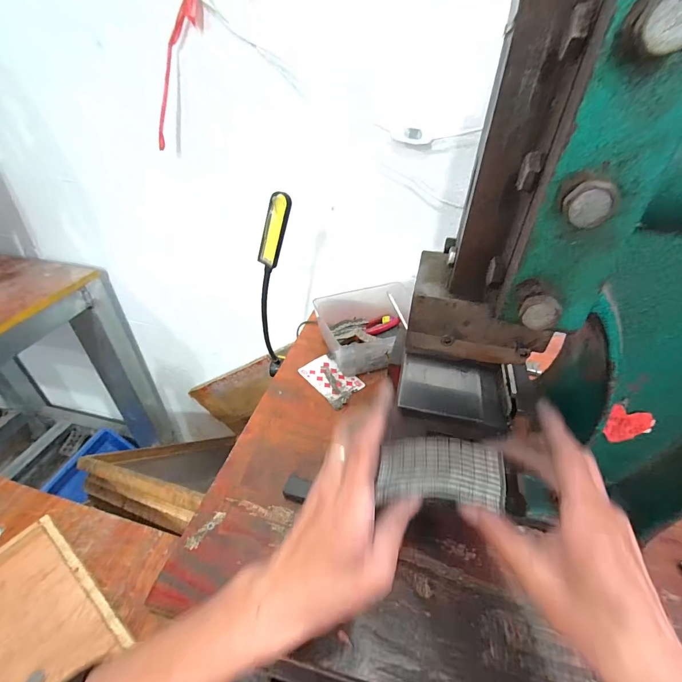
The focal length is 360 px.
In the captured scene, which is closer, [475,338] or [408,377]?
[475,338]

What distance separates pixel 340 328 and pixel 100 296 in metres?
0.584

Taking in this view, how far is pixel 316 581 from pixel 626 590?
0.155 metres

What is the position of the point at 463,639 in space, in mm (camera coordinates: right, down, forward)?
(96, 234, 279)

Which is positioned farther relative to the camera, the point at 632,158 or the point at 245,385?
the point at 245,385

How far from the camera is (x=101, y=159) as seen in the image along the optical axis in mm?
641

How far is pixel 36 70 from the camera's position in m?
0.565

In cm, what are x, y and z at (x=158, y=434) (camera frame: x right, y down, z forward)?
(-55.4, 28.4, 108.0)

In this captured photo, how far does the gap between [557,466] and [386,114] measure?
42.8 centimetres

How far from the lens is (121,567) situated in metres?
0.524

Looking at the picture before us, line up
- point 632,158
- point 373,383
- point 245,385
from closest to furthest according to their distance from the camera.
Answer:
point 632,158 < point 373,383 < point 245,385

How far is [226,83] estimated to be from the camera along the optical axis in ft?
1.617

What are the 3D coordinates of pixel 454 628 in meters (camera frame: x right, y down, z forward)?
(0.091, 0.230, 0.285)

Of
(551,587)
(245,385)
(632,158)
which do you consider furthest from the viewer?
(245,385)

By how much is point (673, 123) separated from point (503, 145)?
0.267ft

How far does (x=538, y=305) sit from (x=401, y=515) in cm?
15.5

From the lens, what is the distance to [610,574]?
17.6cm

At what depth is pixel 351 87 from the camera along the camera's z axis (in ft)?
1.439

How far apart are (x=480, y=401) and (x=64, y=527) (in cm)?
66.0

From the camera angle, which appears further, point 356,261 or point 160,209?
point 160,209

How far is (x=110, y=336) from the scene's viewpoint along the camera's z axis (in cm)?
83.9

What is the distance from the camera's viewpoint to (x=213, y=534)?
13.41 inches

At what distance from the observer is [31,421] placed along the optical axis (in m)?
1.224
